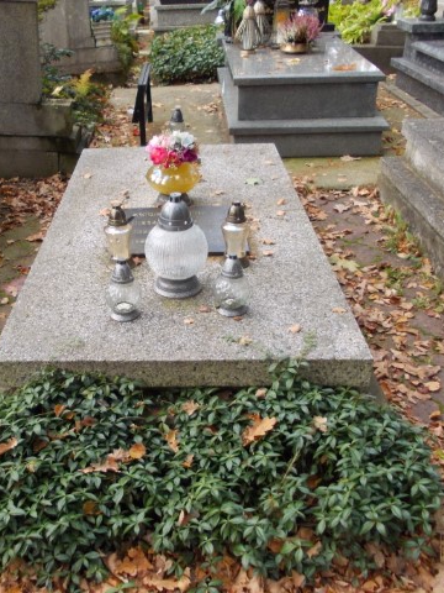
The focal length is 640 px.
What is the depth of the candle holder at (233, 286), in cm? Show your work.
Opposite edges: (228, 254), (232, 317)
Physical size ≈ 18.2 cm
Apparent size = √((232 − 228)² + (317 − 254)²) = 63 px
Distance from the camera = focal length × physical size ÷ apparent size = 640 × 18.2 ÷ 63 = 184.9 cm
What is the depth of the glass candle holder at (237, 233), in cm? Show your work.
Opposite edges: (240, 202), (241, 262)
Physical size ≈ 20.1 cm
Apparent size = √((241 − 240)² + (262 − 202)²) = 60 px
Distance from the camera = focal length × physical size ÷ apparent size = 640 × 20.1 ÷ 60 = 214.4 cm
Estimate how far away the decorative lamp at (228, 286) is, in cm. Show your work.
Opposite edges: (231, 254), (230, 317)
Physical size ≈ 18.2 cm
Apparent size = √((231 − 230)² + (317 − 254)²) = 63 px
Distance from the camera = focal length × physical size ÷ apparent size = 640 × 18.2 ÷ 63 = 184.9 cm
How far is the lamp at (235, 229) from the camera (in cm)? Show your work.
Opposite edges: (241, 202), (243, 264)
Physical size ≈ 20.4 cm
Apparent size = √((243 − 241)² + (264 − 202)²) = 62 px
Distance from the camera = focal length × physical size ÷ apparent size = 640 × 20.4 ÷ 62 = 210.6 cm
